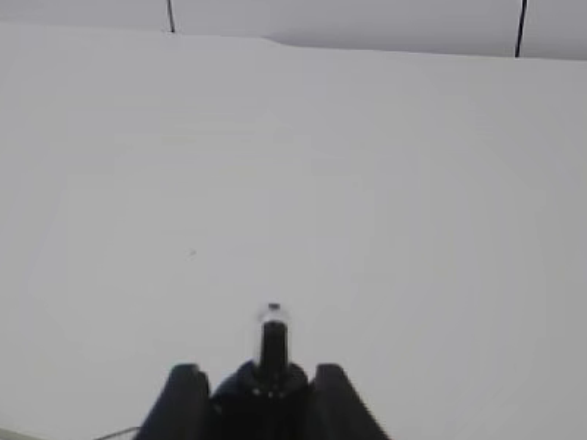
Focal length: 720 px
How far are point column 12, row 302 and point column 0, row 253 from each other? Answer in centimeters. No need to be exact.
6 centimeters

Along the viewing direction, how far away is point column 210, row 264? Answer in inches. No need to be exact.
19 inches

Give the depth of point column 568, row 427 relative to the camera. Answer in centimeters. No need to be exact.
35 centimeters

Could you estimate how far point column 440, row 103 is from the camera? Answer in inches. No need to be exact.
27 inches

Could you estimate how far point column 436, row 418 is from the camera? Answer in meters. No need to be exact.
0.35 meters

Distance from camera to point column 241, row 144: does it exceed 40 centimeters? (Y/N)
Y

